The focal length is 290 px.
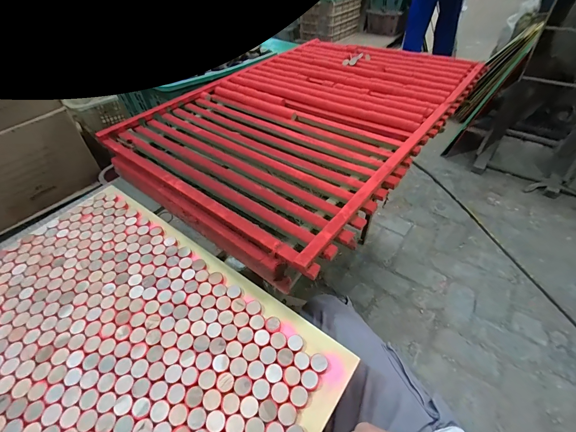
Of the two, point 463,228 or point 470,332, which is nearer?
point 470,332

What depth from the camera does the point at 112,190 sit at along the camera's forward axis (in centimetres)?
61.5

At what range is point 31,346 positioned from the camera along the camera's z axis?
0.395 meters

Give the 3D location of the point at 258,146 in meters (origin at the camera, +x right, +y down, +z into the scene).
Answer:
(-0.066, -0.153, 0.640)

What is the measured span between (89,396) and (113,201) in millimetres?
360

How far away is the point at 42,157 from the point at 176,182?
0.813m

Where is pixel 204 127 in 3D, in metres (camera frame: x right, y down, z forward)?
(-0.205, -0.217, 0.711)

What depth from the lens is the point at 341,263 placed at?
1.209m

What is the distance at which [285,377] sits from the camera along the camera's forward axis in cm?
36.2

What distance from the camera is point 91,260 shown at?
0.489 metres

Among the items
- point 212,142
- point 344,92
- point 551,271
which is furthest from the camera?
point 551,271

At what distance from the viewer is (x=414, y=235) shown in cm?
133.7

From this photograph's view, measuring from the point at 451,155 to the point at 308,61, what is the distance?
1.299 m

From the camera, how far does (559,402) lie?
0.867 meters

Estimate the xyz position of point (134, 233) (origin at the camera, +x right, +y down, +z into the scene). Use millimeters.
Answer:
(-279, 32, 526)

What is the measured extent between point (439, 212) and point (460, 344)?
668mm

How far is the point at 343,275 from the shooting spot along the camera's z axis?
1176 mm

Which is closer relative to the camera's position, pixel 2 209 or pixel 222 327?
pixel 222 327

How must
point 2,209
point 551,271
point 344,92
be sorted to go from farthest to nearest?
1. point 551,271
2. point 2,209
3. point 344,92

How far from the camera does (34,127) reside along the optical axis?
971mm

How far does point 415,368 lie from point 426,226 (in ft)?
2.269

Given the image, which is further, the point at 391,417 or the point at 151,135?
the point at 151,135

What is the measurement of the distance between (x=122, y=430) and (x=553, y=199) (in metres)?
1.910
